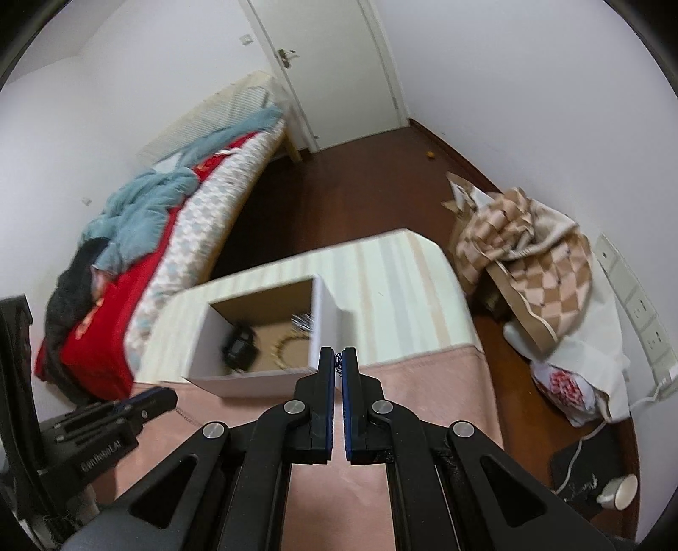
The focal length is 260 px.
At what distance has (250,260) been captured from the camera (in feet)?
4.311

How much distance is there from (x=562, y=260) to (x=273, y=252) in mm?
1211

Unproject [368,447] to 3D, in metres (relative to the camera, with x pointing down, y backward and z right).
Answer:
(0.044, -0.062, 0.009)

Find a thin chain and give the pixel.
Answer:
(338, 363)

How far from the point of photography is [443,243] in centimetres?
97.2

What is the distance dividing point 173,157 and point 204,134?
1.124 feet

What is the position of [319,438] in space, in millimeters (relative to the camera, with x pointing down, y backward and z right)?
(42, -65, -5)

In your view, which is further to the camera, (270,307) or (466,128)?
(466,128)

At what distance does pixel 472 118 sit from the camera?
2.948 feet

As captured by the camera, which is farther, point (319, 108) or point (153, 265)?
point (319, 108)

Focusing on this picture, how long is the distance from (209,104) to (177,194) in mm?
1478

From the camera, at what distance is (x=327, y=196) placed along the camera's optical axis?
1.498 metres

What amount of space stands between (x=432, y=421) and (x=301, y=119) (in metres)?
2.331

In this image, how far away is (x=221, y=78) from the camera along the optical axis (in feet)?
4.792

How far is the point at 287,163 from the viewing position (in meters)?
2.167

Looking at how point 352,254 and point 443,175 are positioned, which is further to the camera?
point 443,175

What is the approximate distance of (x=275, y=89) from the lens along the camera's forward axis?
1.572m

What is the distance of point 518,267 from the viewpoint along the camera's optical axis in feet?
1.908
